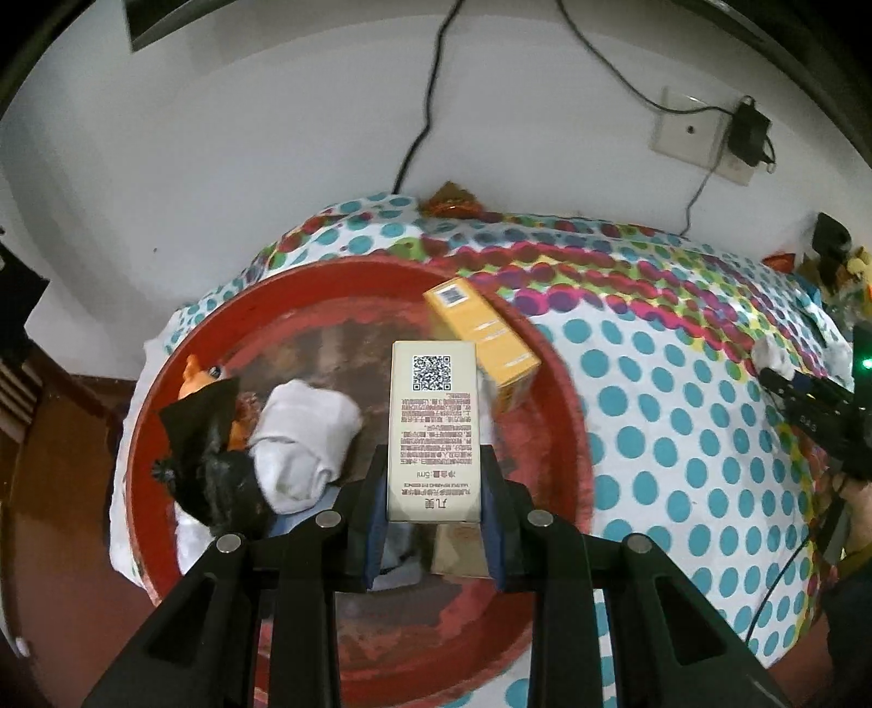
* **the QR code aperture needed (millimeters):** 13
* **camera-nearest of the red round tray and the QR code:** QR code
* **distance camera to the rolled white sock (millimeters):** 174
